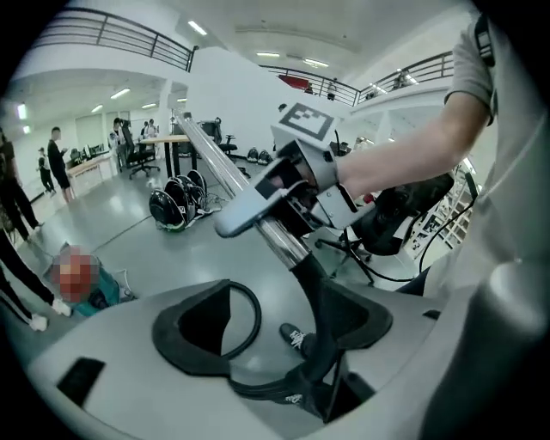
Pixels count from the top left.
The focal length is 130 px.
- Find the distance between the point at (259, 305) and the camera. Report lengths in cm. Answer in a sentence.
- From where the picture was taken, the point at (259, 305) is about 73.5 cm away.
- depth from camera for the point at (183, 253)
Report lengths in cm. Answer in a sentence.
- The camera's distance to the point at (183, 253) comes out to 91.9 cm.
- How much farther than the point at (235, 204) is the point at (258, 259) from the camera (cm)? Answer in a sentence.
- How much farther the point at (258, 259) is than the point at (235, 204) from the camera: 91.2 cm.
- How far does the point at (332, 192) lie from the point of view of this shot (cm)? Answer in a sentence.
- Measured from the camera, the point at (332, 192) is 14.0 cm away.
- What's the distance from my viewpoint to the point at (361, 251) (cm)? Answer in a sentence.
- Looking through the camera, the point at (361, 251) is about 119.1 cm away.
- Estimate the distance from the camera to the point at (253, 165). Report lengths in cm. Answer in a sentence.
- Looking through the camera, the point at (253, 165) is about 342.8 cm away.
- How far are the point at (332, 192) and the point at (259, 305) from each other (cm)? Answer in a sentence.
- The real-world distance between the point at (332, 192) and the point at (259, 305) is approximately 85.4 cm.
